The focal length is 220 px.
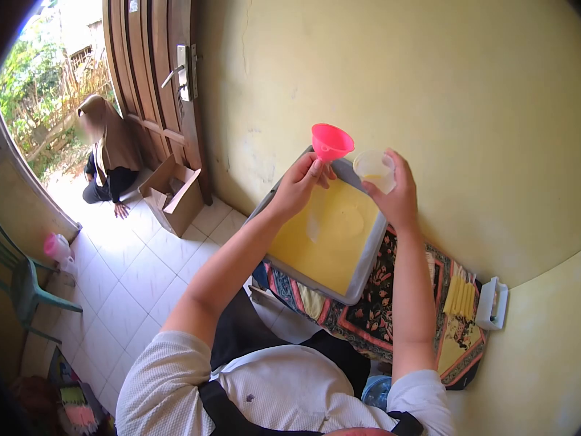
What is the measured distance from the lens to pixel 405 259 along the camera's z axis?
399 mm

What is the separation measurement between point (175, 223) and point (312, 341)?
2.996 feet

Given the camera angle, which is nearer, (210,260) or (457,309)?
(210,260)

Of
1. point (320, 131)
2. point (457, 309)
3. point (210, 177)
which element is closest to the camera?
point (320, 131)

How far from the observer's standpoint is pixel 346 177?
67.8cm

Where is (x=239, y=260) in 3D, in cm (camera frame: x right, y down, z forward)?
(-9.5, 7.7, 40.3)

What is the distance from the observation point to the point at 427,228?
71.8 centimetres

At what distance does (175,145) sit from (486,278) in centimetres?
166.4

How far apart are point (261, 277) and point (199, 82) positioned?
85.3cm

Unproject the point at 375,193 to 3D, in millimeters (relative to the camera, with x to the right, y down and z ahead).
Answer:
(165, -49, 410)

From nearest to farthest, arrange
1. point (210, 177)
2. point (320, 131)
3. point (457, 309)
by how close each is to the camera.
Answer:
point (320, 131), point (457, 309), point (210, 177)

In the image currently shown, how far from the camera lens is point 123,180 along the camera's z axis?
1.341m

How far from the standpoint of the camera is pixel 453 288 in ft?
2.047

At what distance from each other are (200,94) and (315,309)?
0.989 m

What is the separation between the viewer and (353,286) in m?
0.497

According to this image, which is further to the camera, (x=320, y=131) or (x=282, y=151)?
(x=282, y=151)

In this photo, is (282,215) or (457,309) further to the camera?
(457,309)

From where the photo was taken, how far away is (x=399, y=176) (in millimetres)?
384

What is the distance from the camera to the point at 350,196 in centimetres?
66.5

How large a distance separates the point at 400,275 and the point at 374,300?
0.207 m

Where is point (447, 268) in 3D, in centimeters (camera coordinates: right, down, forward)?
(58.9, 19.0, 67.7)

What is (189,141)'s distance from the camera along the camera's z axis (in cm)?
98.2

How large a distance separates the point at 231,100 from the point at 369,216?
0.686 metres
